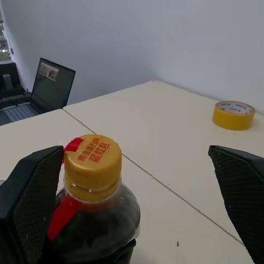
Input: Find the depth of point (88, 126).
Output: roughly 48.7cm
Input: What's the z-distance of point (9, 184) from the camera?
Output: roughly 6.2cm
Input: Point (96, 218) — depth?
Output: roughly 10.6cm
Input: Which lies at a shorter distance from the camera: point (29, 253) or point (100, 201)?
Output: point (29, 253)
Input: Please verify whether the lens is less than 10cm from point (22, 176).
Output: yes
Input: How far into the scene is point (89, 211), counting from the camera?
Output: roughly 10.5cm
